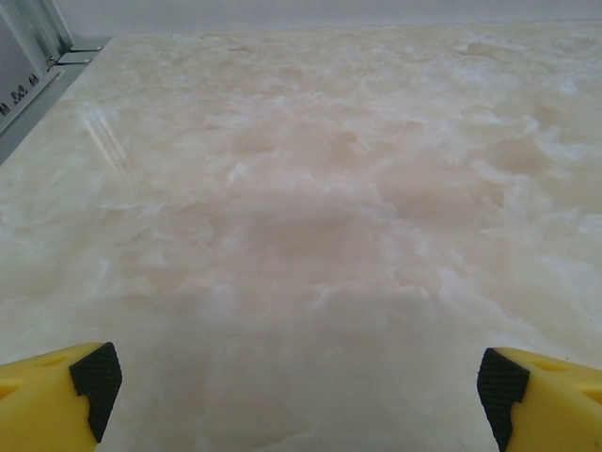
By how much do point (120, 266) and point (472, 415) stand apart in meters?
0.180

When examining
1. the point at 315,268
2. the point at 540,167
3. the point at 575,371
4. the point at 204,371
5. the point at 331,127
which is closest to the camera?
the point at 575,371

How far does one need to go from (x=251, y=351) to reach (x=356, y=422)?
5.2cm

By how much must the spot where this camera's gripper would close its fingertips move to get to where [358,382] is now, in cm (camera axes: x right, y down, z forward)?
(2.6, 2.9, 5.9)

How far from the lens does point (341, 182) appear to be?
0.230 meters

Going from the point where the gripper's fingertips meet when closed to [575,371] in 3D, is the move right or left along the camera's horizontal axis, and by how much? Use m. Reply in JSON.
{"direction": "right", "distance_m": 0.057}

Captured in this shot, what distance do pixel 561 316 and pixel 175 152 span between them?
0.800ft

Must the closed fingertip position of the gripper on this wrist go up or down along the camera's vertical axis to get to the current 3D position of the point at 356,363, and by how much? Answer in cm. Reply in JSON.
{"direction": "down", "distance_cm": 2.3}

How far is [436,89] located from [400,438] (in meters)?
0.252

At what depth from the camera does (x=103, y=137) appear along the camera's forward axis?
0.907 ft

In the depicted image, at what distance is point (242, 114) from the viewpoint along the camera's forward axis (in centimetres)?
28.5

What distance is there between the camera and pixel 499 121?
259 millimetres

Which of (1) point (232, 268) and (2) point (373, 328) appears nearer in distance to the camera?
(2) point (373, 328)

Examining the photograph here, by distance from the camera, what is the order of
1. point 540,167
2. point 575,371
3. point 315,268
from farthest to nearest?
point 540,167 → point 315,268 → point 575,371

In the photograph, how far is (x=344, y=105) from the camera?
283 mm

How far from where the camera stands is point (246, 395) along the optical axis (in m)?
0.152

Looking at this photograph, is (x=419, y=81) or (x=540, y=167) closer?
(x=540, y=167)

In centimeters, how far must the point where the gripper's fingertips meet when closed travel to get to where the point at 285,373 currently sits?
6.9

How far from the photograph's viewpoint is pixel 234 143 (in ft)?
0.859

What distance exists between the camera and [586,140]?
240 millimetres

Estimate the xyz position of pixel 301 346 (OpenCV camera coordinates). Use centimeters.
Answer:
(0.3, 5.2, 16.4)

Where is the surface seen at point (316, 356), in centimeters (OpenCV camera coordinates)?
(0.9, 5.5, 16.1)

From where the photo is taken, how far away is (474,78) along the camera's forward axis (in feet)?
0.973

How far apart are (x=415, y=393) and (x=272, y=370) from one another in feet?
0.195

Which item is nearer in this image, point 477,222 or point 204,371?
point 204,371

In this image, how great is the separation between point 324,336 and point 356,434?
0.135 ft

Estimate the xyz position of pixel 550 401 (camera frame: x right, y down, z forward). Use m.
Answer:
(0.048, 0.032, 0.069)
